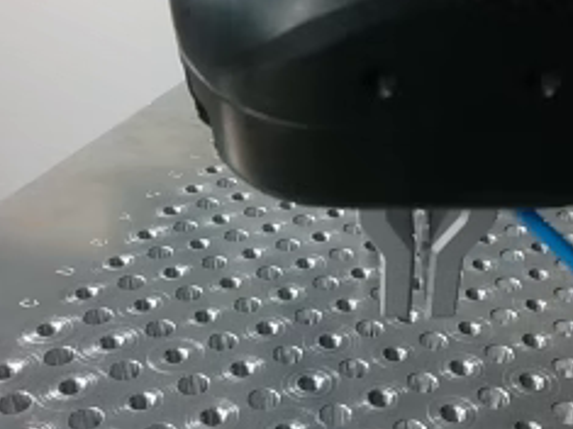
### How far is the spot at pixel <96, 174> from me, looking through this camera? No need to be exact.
322 millimeters

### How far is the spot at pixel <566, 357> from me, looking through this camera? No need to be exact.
214 millimeters

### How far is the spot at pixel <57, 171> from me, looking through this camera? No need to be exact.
322 millimeters

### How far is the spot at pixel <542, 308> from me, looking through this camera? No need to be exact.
236 millimeters

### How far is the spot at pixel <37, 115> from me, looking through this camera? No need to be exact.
1538 millimeters

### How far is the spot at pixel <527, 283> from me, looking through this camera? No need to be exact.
249 millimeters

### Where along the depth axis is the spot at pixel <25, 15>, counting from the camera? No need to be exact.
1437 millimeters

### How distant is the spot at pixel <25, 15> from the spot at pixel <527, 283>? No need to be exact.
1364 millimeters

